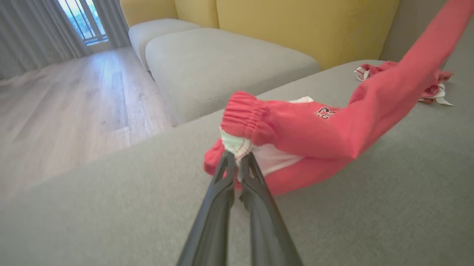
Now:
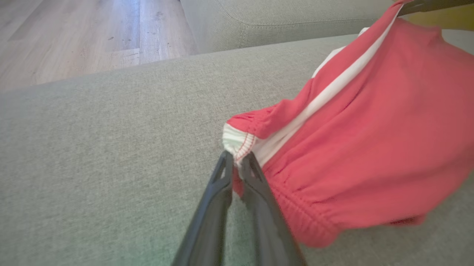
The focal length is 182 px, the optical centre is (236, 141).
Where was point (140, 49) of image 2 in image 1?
[129, 127]
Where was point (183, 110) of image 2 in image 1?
[161, 166]
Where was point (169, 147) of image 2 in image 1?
[155, 186]
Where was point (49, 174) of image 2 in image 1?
[94, 214]
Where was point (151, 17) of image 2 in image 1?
[135, 99]
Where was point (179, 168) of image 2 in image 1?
[161, 195]
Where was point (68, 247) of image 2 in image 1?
[111, 241]
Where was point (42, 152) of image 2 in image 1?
[87, 205]
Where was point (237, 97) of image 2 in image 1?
[190, 152]
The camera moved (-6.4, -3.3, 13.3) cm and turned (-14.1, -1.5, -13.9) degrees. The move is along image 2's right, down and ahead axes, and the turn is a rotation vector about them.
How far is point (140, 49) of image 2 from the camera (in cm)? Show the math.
Same point in image 1: (129, 127)
Lens distortion: small
Corrected for the turn = (129, 127) rotated by (14.1, 1.5, 13.9) degrees = (141, 54)
Disparity in y = 54 − 49 = 5 px, too small to triangulate
Estimated depth ≈ 88.2 cm
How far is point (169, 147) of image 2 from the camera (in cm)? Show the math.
Same point in image 1: (155, 186)
Lens distortion: small
Corrected for the turn = (155, 186) rotated by (14.1, 1.5, 13.9) degrees = (159, 121)
Disparity in y = 121 − 147 = -26 px
Pixels from centre = 121 − 141 = -20 px
Depth = (focal length × move down − pixels from centre × move ahead) / disparity = (182 × (-3.3) − (-20) × 13.3) / (-26) = (-600.6 − (-266)) / (-26) = -334.6 / (-26) = 12.9 cm
